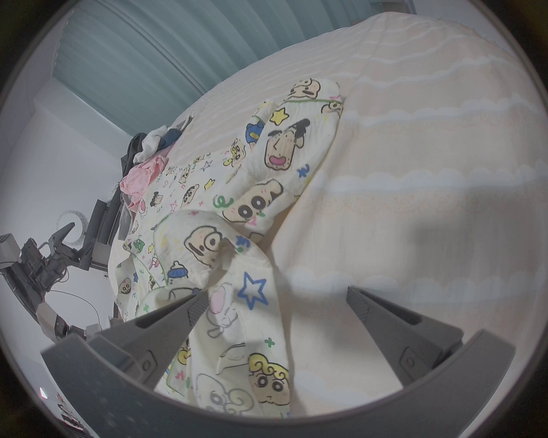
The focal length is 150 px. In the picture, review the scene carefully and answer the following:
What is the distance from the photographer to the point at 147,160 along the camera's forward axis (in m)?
0.463

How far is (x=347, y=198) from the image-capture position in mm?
106

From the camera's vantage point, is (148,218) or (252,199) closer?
(252,199)

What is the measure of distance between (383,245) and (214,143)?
32.8cm

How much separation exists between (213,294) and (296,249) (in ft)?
0.270

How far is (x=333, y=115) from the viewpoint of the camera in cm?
12.8

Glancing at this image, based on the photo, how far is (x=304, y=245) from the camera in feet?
0.361

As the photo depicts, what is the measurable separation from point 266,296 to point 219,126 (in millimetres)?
377

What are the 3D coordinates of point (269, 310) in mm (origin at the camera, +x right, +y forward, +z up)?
(-3, 95, -65)

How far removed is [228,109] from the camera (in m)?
0.351

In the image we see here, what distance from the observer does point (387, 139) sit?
0.101 m

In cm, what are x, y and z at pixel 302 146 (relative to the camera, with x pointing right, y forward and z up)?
(2.7, 12.5, 6.6)

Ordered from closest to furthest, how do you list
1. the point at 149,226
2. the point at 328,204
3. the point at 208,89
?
the point at 328,204, the point at 149,226, the point at 208,89

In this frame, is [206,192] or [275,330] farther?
[206,192]

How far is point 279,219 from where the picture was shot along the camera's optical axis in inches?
4.93

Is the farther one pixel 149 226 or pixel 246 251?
pixel 149 226

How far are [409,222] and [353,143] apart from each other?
8.4 cm

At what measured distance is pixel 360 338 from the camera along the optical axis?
0.067 metres

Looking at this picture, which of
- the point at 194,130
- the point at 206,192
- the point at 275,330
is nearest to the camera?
the point at 275,330

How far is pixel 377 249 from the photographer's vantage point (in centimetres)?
8.4

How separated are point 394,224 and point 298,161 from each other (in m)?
0.091

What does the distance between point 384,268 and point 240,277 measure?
0.334 ft

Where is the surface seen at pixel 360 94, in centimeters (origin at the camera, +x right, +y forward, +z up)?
(10.6, 12.9, 15.1)
